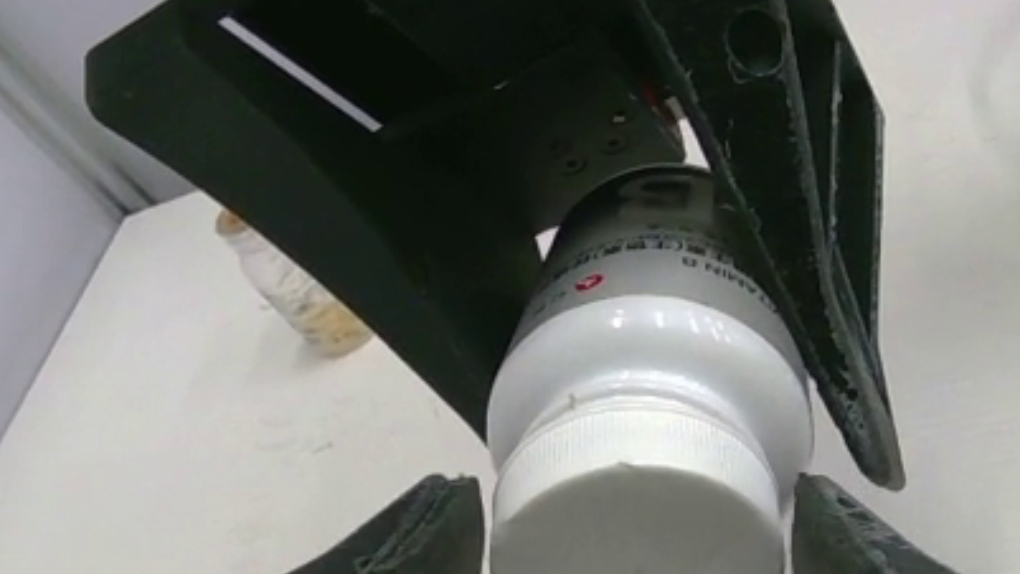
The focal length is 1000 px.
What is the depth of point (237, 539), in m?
0.50
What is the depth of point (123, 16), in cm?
70.9
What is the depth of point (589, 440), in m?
0.13
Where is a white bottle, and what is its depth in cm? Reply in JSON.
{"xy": [650, 415], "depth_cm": 12.9}
